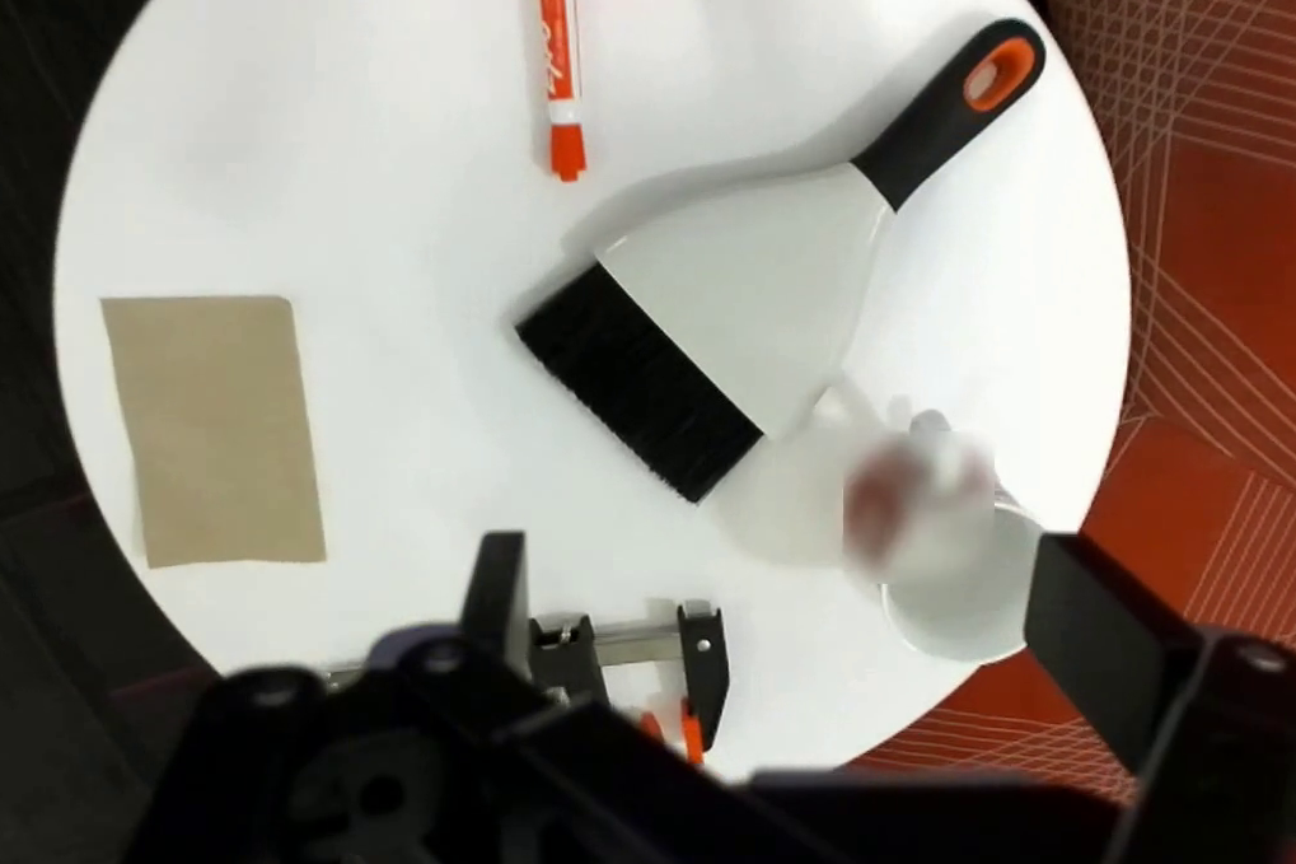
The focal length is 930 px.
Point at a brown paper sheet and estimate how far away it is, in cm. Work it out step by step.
Position in the image: (205, 351)
Opposite edges: (195, 297), (234, 559)
Apparent span = sqrt((234 - 195)^2 + (559 - 297)^2) = 265 px
Real span ≈ 16.0 cm
Distance from the camera = focal length * real span / apparent span = 930 * 16.0 / 265 = 56.2 cm
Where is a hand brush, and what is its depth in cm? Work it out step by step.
Position in the image: (691, 335)
Opposite edges: (597, 414), (1026, 90)
Apparent span = sqrt((1026 - 597)^2 + (414 - 90)^2) = 538 px
Real span ≈ 27.0 cm
Distance from the camera = focal length * real span / apparent span = 930 * 27.0 / 538 = 46.7 cm
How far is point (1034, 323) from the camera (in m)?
0.517
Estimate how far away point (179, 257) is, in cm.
50.0
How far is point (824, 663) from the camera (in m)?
0.603
